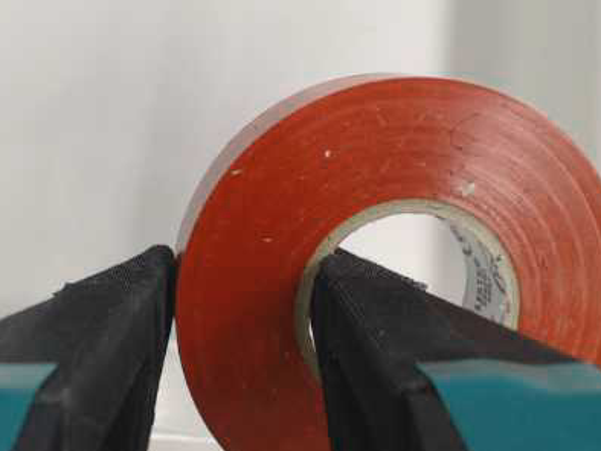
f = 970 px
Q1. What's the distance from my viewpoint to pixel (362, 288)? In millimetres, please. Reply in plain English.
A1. Along the camera's viewing axis, pixel (362, 288) is 116 mm out.

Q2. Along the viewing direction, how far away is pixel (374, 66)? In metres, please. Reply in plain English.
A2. The depth of pixel (374, 66) is 0.261 m.

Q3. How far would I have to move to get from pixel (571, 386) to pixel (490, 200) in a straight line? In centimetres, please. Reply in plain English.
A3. In the real scene, pixel (571, 386) and pixel (490, 200) are separated by 5.6 cm, point to point.

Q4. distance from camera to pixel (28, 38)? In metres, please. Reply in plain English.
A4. The camera is separated from pixel (28, 38) by 0.258 m.

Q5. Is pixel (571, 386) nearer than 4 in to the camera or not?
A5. Yes

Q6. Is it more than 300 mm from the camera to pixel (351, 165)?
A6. No

